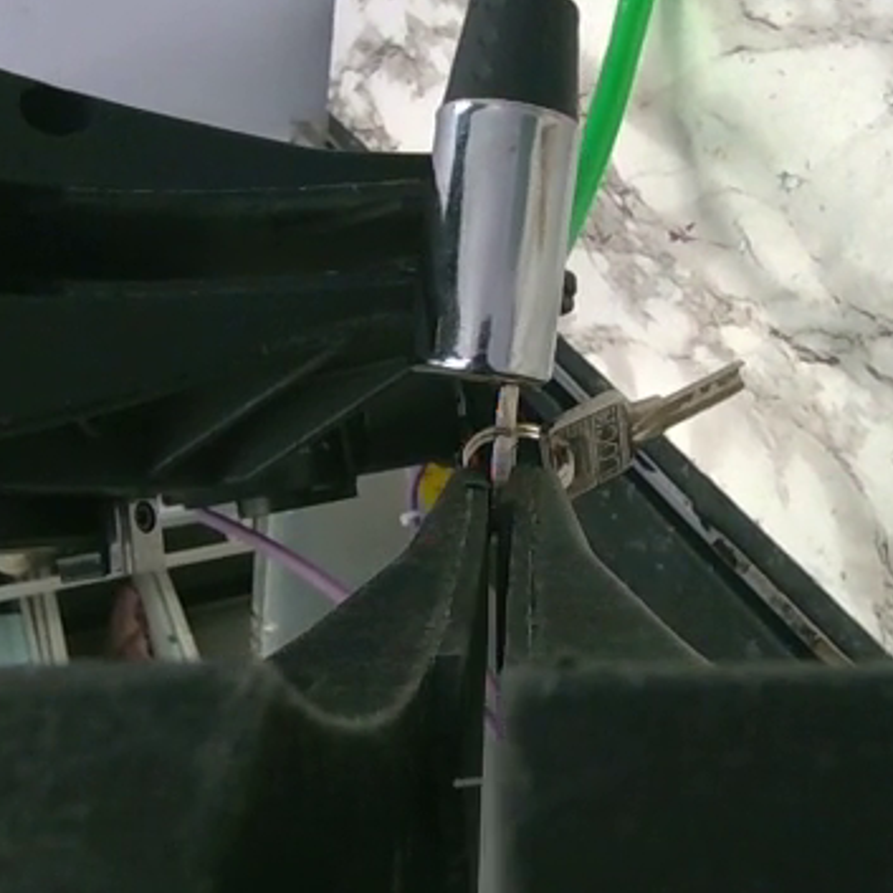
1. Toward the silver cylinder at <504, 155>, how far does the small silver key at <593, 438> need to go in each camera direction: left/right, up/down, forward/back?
0.013m to the left, then 0.041m up, then 0.017m back
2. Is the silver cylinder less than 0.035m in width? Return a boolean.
true
